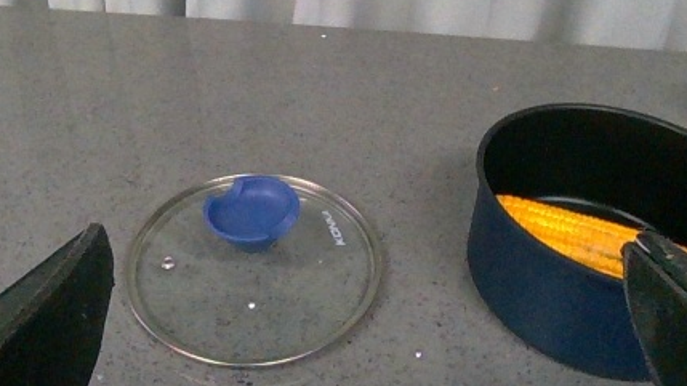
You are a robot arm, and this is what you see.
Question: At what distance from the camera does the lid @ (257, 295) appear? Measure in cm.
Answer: 40.3

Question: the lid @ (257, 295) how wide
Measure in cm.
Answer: 11.7

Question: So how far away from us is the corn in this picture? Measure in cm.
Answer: 40.0

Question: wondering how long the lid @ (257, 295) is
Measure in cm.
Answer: 16.8

